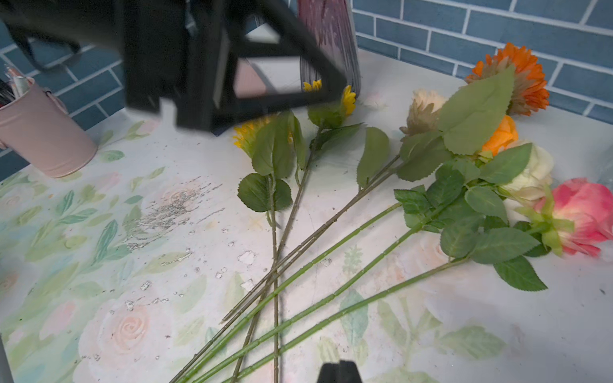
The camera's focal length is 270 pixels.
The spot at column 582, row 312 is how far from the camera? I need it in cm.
~22.4 cm

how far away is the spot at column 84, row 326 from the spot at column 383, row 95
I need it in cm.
~52.6 cm

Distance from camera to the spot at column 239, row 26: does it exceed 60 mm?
yes

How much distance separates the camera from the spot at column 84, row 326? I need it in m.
~0.326 m

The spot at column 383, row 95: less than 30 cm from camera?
no

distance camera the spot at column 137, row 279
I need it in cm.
~35.2 cm

